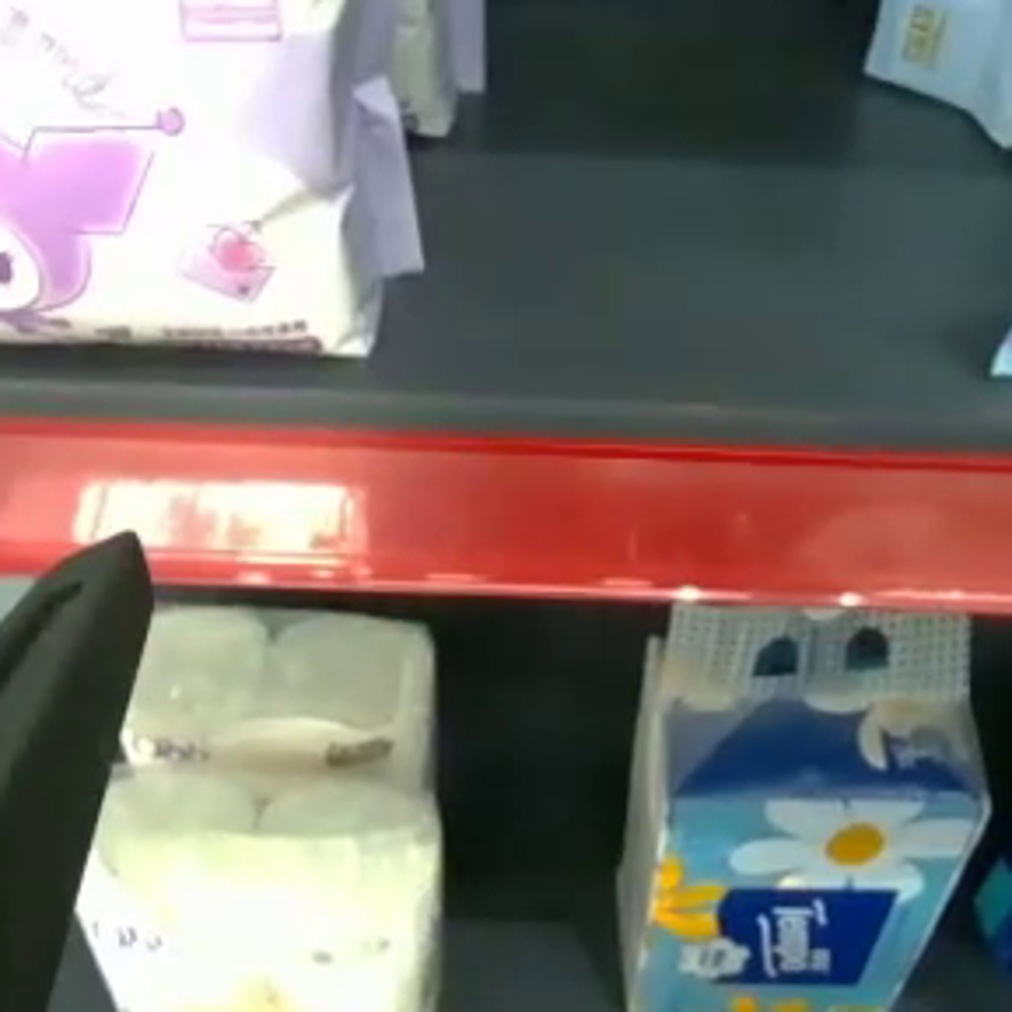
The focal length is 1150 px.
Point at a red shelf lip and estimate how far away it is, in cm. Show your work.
Position in the image: (341, 509)
Endpoints: (511, 592), (517, 438)
Size in the image = √((517 − 511)² + (592 − 438)²) = 154 px
Physical size ≈ 3.9 cm
Distance from the camera = focal length × physical size ÷ size in the image = 1150 × 3.9 ÷ 154 = 29.1 cm
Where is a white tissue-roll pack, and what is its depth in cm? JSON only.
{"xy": [260, 894], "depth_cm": 50.9}
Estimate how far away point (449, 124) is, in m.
0.386
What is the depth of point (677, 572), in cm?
29.5
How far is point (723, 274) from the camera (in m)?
0.335
